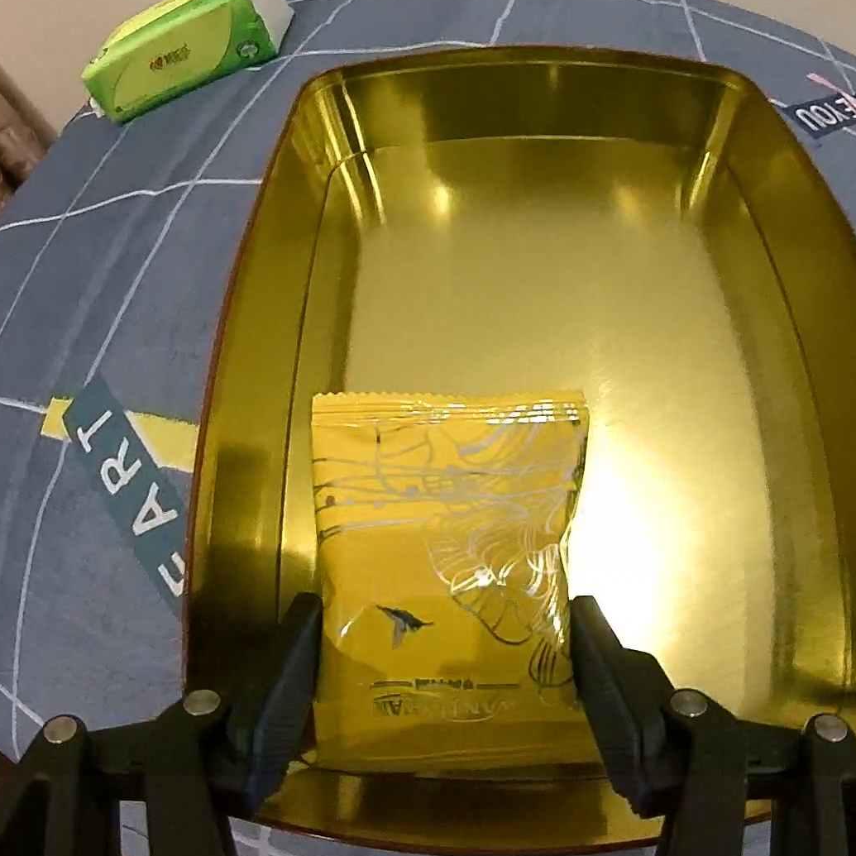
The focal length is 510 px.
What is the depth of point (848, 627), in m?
0.115
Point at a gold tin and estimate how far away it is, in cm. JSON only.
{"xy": [619, 308], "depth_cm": 15.6}
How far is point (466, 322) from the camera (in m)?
0.161
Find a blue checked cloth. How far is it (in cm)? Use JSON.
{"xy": [65, 268], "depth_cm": 20.6}
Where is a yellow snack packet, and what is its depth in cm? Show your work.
Pixel: (444, 548)
Endpoints: (321, 586), (566, 582)
Span in the image = √((566 - 321)² + (586 - 582)²) = 245 px
True span ≈ 5.1 cm
Depth = focal length × true span / span in the image = 510 × 5.1 / 245 = 10.6 cm
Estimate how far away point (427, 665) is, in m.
0.096
